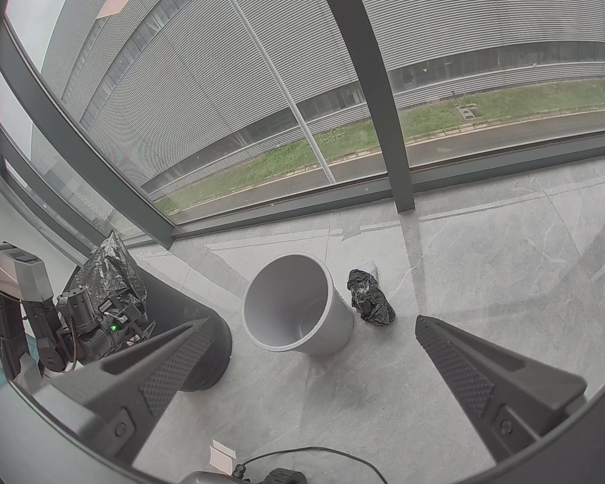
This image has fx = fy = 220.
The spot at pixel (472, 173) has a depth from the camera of 61 centimetres.
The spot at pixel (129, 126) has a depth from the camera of 76 centimetres.
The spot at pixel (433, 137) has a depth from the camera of 63 centimetres.
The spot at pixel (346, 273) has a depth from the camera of 70 centimetres.
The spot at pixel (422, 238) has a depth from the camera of 63 centimetres.
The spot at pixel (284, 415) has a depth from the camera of 54 centimetres.
